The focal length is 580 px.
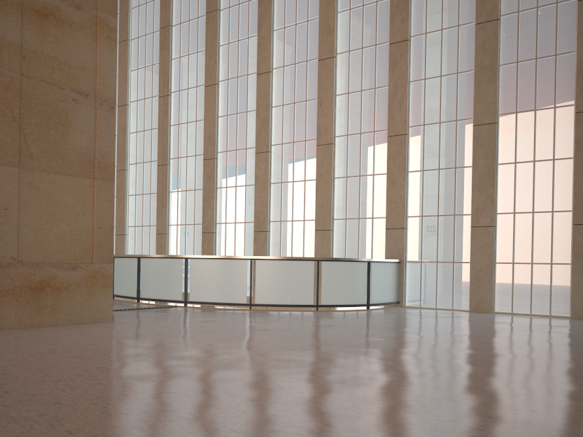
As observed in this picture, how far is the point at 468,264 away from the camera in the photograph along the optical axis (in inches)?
789

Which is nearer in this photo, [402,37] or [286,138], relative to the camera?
[402,37]

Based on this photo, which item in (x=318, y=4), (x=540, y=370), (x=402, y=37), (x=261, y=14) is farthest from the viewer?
(x=261, y=14)

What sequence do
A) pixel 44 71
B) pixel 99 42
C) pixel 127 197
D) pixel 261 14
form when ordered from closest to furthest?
pixel 44 71 → pixel 99 42 → pixel 261 14 → pixel 127 197

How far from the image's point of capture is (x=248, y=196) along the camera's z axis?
2646 centimetres

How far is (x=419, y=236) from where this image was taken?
21.3 m

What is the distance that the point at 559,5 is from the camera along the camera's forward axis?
1903 cm

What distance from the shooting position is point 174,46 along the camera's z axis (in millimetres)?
30114

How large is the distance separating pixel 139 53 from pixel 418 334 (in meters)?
24.7

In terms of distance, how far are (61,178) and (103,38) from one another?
12.3 feet

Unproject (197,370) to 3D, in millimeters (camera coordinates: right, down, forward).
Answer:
(-1346, 2157, 8111)

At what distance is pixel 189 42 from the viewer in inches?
1160

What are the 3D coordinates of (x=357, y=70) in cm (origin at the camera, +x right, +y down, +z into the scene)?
(261, -582, 2346)

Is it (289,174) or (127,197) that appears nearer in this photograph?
(289,174)

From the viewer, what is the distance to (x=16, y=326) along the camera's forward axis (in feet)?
41.3

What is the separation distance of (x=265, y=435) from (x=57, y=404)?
2.45 m

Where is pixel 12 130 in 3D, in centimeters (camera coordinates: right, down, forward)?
(-602, -189, 1283)

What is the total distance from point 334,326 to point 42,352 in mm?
6966

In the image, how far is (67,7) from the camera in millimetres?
14101

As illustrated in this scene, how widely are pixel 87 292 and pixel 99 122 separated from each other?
420 cm

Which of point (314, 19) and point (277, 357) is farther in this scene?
point (314, 19)

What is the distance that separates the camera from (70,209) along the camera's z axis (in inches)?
545

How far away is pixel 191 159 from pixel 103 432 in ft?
80.2
